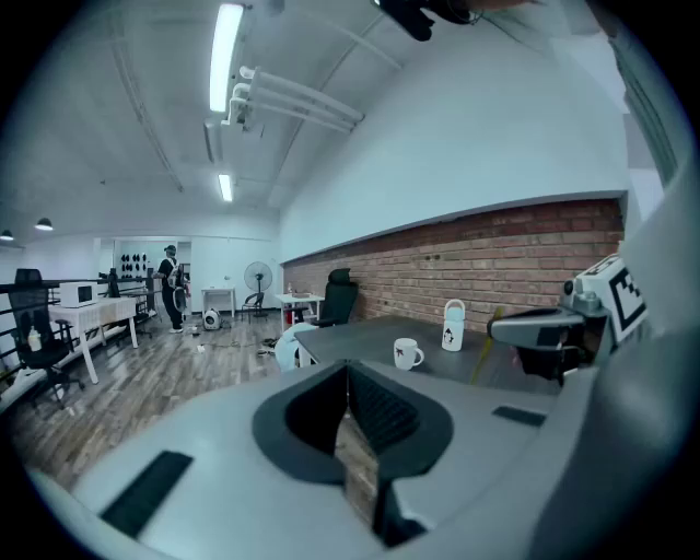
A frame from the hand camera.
**Compute the depth of the surface at (x=388, y=201) in camera coordinates. Tell me briefly.**
1154 mm.

**Taking depth into account, what's the distance between the surface at (x=324, y=207) and the surface at (x=444, y=188)? Tell me briefly.**
Estimated: 1591 mm.

**the surface at (x=362, y=349) further from lens than the surface at (x=444, y=188)**
no

**Give me the depth of the surface at (x=324, y=207). Tell me briefly.**
Somewhere near 2055 mm.

**Depth to the surface at (x=469, y=151), please. Tell me briefly.**
Somewhere near 635 mm.

